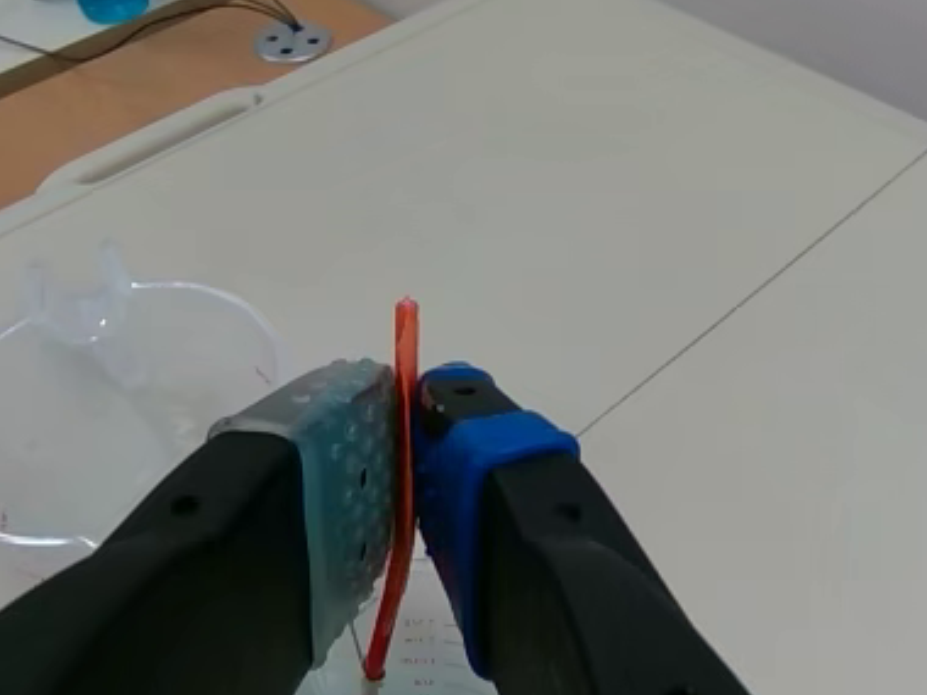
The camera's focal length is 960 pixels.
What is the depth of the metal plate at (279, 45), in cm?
94.7
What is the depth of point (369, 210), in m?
0.436
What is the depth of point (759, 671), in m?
0.296
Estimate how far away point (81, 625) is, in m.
0.070
